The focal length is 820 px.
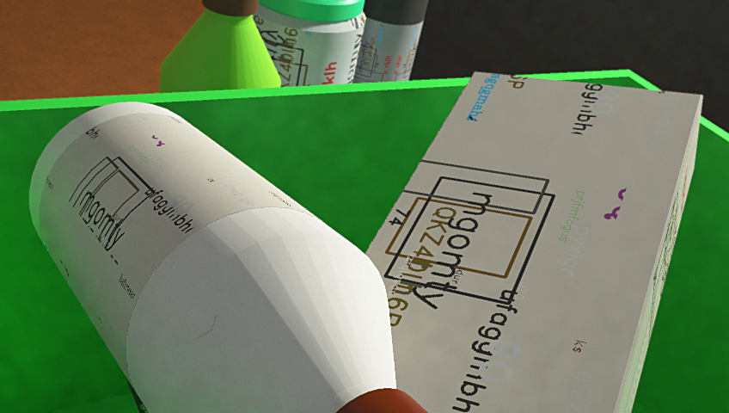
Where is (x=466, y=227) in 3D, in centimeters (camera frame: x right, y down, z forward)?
(3.6, 0.7, 29.1)

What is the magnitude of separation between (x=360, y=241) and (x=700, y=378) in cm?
20.1

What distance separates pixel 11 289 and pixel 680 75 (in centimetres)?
77.8

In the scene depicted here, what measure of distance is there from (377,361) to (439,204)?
0.12m

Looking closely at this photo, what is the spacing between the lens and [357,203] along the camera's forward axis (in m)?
0.42

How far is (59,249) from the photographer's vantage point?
257mm

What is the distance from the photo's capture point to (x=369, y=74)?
0.64 meters

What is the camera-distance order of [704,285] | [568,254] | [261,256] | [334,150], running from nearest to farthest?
[261,256], [568,254], [334,150], [704,285]

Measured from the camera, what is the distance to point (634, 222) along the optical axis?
0.28 meters

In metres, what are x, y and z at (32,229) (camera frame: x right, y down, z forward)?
(-0.136, 0.009, 0.335)

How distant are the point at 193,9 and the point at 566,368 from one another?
2.43 m

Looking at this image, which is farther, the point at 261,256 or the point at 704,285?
the point at 704,285

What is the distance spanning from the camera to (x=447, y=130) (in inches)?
13.20

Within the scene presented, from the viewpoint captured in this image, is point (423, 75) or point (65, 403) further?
point (423, 75)

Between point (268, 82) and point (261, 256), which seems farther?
point (268, 82)

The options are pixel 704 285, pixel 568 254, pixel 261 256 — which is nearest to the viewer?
pixel 261 256

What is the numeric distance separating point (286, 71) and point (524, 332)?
0.35m

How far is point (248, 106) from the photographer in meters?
0.35

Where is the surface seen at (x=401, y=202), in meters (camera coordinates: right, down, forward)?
(0.014, -0.001, 0.307)

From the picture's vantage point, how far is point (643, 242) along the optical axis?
10.68 inches

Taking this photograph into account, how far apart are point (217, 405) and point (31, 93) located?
188.3 centimetres

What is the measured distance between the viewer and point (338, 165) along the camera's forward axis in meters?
0.40

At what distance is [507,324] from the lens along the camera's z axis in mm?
255
